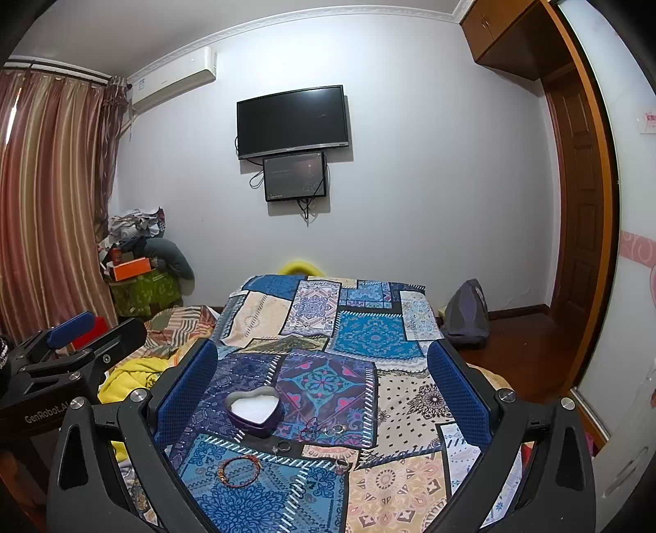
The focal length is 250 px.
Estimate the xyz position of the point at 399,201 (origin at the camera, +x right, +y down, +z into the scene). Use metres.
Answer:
(0.509, -0.448, 1.532)

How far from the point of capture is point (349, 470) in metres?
0.277

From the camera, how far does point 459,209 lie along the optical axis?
1488 mm

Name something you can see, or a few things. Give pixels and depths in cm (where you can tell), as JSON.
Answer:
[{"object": "red-brown braided bracelet", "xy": [239, 472]}, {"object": "narrow table", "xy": [390, 483], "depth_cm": 22.7}, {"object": "dark bag", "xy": [465, 314], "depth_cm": 139.2}]

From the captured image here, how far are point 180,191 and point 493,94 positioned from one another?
99.89 inches

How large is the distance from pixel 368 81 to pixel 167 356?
76.35 inches

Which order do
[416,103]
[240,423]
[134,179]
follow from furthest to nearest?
[134,179] > [416,103] > [240,423]

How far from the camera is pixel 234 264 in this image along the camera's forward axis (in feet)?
5.833

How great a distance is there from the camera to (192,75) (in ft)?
4.257

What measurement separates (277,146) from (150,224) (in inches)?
42.77

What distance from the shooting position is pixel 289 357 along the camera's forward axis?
1.756ft

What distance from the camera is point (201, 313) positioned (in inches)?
46.36

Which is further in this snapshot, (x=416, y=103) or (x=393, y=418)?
(x=416, y=103)

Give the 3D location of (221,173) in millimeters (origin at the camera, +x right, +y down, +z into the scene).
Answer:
(-701, -696, 1619)

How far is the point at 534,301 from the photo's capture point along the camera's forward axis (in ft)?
5.162

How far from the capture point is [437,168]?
56.69 inches

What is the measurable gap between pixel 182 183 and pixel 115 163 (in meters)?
0.900

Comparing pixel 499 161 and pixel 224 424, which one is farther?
pixel 499 161
